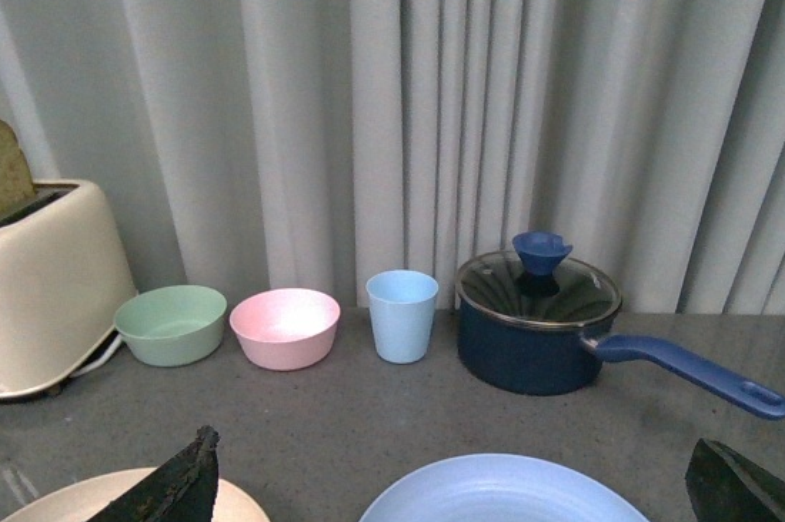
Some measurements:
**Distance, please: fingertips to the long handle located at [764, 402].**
about 41.3 centimeters

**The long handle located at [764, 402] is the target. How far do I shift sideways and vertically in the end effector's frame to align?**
26.0 centimeters right, 18.8 centimeters down

